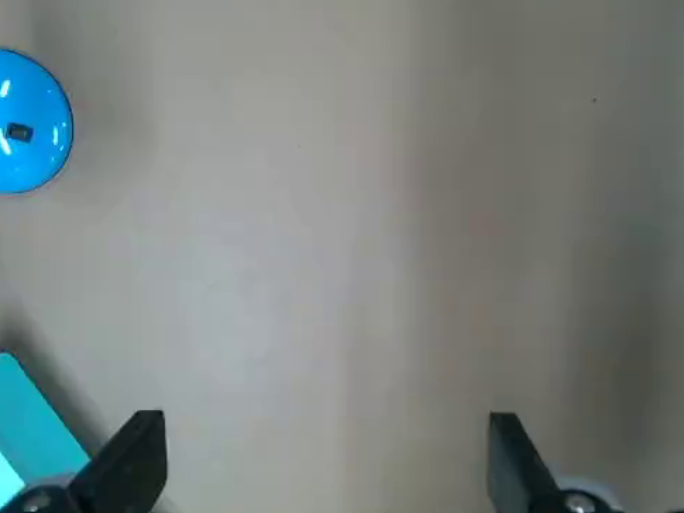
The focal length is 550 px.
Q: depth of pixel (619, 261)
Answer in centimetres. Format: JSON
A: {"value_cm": 57.1}
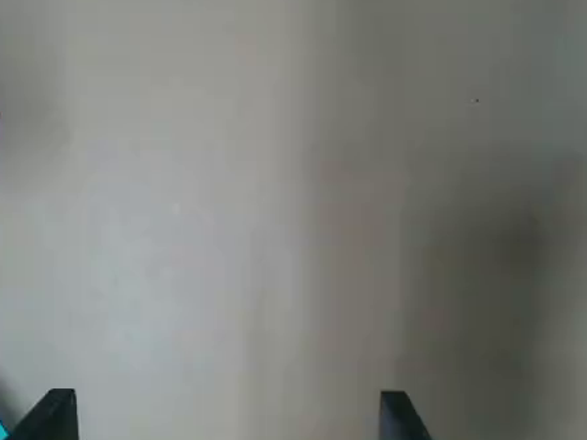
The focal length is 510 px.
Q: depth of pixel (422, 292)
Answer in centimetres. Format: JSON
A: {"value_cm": 60.2}
